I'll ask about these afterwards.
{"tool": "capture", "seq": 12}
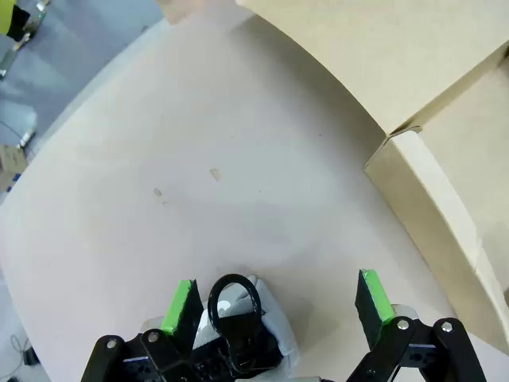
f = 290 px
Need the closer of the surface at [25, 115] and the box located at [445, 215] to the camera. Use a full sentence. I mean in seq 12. Between the surface at [25, 115] and the box located at [445, 215], the one closer to the camera is the box located at [445, 215].
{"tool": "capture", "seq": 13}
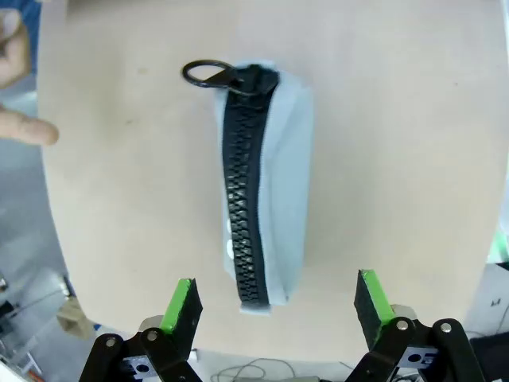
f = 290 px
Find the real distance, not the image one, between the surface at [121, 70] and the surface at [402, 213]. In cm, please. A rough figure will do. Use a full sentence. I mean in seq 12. Going straight from the surface at [121, 70] to the surface at [402, 213] covers 34 centimeters.
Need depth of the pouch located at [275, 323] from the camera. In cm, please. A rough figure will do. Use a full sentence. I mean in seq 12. The camera is separated from the pouch located at [275, 323] by 17 centimeters.
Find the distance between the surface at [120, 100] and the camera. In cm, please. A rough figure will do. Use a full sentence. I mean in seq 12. From the lens, the surface at [120, 100] is about 29 centimeters away.
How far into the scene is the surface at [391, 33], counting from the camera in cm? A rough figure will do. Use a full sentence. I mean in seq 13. In camera coordinates, the surface at [391, 33] has a depth of 23 centimeters.
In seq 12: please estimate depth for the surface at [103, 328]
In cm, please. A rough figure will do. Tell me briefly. The depth of the surface at [103, 328] is 26 centimeters.
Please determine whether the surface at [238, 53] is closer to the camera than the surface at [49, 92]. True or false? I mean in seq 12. True
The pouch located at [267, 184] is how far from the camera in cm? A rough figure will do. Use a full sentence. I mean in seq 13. The pouch located at [267, 184] is at a depth of 20 centimeters.
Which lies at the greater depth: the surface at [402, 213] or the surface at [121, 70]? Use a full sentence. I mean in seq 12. Looking at the surface at [402, 213] and the surface at [121, 70], the one further back is the surface at [121, 70].
